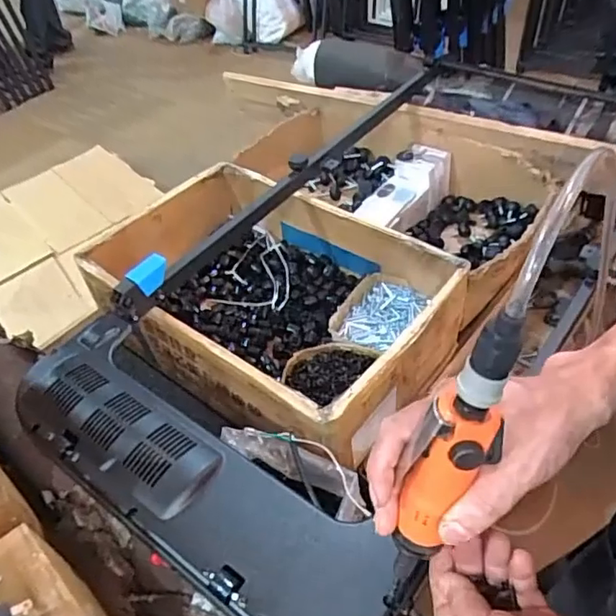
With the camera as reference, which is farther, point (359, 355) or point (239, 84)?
point (239, 84)

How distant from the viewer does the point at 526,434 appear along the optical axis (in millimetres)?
358

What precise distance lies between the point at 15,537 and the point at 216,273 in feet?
2.089

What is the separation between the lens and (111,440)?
0.599 metres

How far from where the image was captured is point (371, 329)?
901 mm

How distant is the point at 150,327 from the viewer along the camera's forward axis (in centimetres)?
83.8

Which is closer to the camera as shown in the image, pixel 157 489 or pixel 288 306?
pixel 157 489

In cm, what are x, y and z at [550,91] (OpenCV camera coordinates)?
(46.0, -40.9, 109.0)

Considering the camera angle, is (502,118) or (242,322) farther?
(502,118)

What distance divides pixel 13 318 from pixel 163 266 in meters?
1.342

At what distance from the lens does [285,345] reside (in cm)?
94.9

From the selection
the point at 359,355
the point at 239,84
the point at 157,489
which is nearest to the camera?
the point at 157,489

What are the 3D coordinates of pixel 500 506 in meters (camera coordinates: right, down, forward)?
(0.118, 0.122, 0.353)

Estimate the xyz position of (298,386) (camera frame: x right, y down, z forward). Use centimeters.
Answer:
(-1.4, 11.2, 82.8)

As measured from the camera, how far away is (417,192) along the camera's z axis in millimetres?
1114

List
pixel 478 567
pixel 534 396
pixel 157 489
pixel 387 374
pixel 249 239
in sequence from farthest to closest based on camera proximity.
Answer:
pixel 249 239
pixel 387 374
pixel 157 489
pixel 478 567
pixel 534 396

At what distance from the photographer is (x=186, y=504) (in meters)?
0.545

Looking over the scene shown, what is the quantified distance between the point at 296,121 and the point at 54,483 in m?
0.922

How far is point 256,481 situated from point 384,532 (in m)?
0.195

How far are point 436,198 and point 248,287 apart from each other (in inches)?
16.66

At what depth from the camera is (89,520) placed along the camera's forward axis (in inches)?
23.06

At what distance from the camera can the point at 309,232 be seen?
103.4cm

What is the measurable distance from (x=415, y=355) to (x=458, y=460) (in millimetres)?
469
